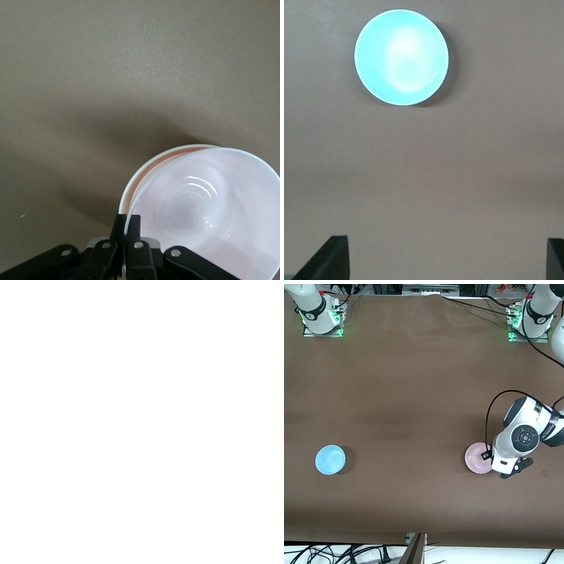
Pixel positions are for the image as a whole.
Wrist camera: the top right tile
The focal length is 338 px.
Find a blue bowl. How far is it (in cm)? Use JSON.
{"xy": [402, 57], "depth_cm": 46.9}
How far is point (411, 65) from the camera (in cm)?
47.1
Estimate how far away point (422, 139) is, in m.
0.49
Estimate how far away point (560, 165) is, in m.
0.49
